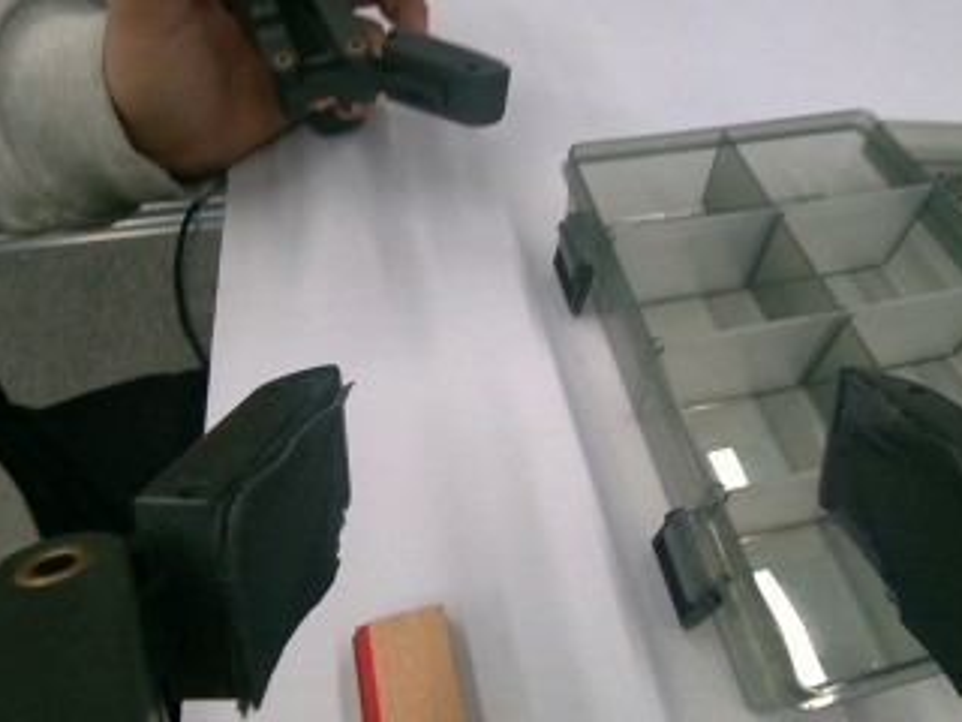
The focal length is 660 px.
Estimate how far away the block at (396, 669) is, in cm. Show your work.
Real size ≈ 2.4 cm
Opposite edges: (359, 674), (455, 662)
Size in pixels = √((455 - 359)² + (674 - 662)²) = 97 px
Distance from the camera = focal length · real size / size in pixels = 660 · 2.4 / 97 = 16.3 cm
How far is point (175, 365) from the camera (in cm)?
103.8
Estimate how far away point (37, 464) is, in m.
0.30
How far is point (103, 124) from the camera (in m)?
0.26
